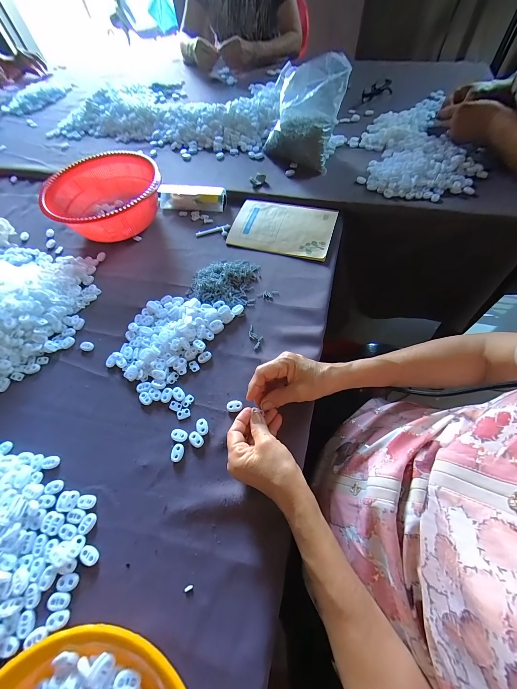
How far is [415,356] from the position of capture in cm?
34.7

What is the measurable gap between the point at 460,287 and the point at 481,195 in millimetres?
218

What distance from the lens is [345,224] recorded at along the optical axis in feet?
1.949

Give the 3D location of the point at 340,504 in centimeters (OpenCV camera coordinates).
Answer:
(9.5, 18.6, 29.5)

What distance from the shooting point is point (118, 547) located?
305 mm

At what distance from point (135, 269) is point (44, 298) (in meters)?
0.164

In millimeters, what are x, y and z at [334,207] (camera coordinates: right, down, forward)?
(168, -299, 571)

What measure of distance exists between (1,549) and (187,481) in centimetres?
21.7

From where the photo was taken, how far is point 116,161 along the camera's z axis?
615 millimetres

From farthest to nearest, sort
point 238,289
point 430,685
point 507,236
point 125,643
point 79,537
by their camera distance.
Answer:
1. point 507,236
2. point 238,289
3. point 79,537
4. point 125,643
5. point 430,685

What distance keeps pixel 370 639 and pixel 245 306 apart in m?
0.422

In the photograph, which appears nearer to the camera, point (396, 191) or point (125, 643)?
point (125, 643)

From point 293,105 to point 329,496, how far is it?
797 millimetres

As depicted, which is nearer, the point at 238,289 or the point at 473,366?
the point at 473,366

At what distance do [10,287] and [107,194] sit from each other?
35.4 centimetres

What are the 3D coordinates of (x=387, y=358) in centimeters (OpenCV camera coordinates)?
(17.6, 1.9, 34.8)

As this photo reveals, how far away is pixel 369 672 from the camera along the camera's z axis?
0.641ft

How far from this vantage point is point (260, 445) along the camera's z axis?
286mm

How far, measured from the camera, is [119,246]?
1.915 ft

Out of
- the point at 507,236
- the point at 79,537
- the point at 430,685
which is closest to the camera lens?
the point at 430,685

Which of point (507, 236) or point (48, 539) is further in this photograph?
point (507, 236)

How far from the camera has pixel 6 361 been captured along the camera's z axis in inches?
17.18

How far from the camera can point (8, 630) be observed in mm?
273
